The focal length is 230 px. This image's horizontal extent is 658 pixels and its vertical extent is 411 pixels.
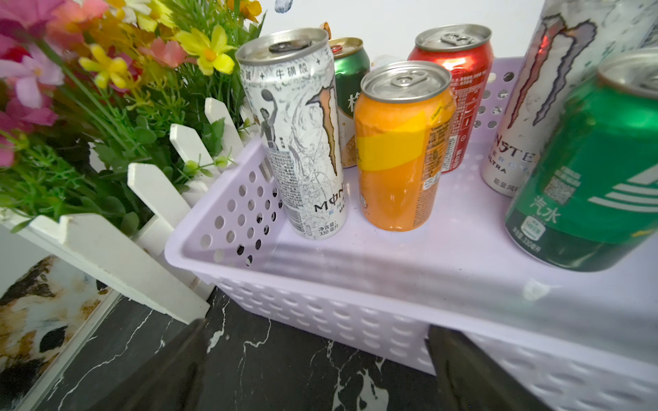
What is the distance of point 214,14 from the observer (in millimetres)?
145

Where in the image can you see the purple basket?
[320,281]

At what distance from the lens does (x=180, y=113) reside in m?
0.158

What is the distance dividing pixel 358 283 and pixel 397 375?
0.194 ft

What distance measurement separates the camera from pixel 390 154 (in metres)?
0.159

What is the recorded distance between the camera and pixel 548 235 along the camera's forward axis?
153 millimetres

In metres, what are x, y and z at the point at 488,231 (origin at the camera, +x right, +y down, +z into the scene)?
(0.140, 0.024, 0.193)

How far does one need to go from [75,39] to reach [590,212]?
0.880 feet

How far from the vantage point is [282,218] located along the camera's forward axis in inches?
9.35

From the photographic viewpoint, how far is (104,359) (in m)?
0.181

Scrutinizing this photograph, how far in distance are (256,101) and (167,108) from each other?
2.31 inches

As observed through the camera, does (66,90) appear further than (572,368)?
Yes

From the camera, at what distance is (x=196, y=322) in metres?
0.090

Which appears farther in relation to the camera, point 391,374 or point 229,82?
point 229,82

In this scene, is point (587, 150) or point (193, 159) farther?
point (193, 159)

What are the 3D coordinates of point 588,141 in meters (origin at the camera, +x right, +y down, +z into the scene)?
(0.138, -0.028, 0.118)

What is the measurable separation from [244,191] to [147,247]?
0.071 m

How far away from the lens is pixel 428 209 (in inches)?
7.97
